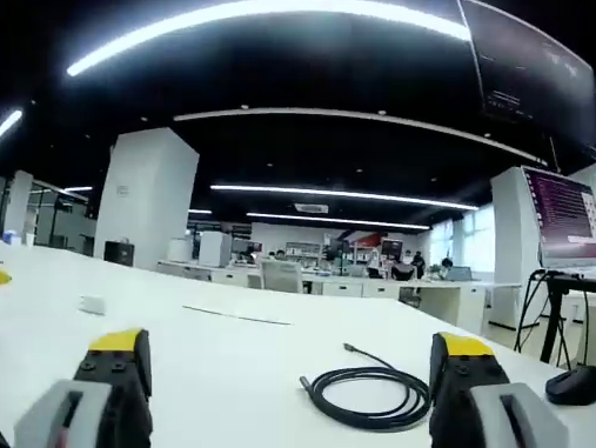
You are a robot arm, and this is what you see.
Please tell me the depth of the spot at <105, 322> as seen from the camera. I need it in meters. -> Estimated at 0.319 m.
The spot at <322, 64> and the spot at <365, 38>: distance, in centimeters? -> approx 54.6 cm
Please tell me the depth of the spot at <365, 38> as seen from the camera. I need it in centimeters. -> 173.8 cm or so.
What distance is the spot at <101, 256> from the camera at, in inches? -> It's 105.6 in away.
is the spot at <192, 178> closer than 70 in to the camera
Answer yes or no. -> No.
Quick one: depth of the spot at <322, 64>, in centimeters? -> I'd estimate 214.0 cm.
